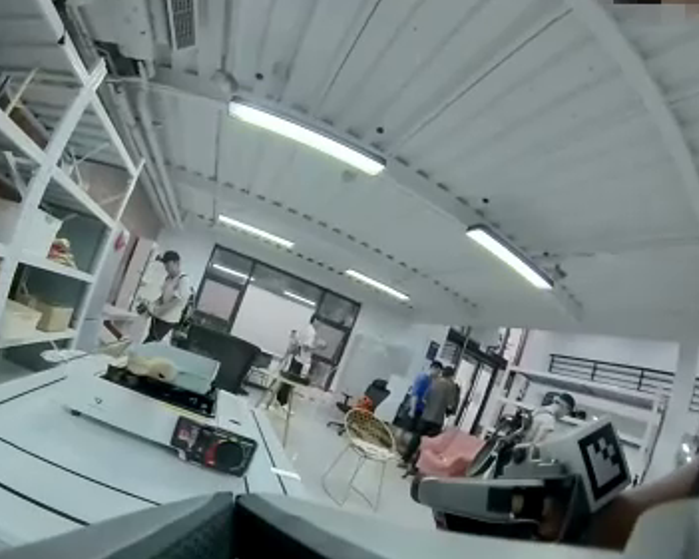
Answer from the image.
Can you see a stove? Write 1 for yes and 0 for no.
1
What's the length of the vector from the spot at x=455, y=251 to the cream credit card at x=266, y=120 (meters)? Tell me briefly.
I can't tell, because I don't see any cream credit card.
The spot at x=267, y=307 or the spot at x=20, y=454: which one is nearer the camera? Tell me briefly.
The spot at x=20, y=454.
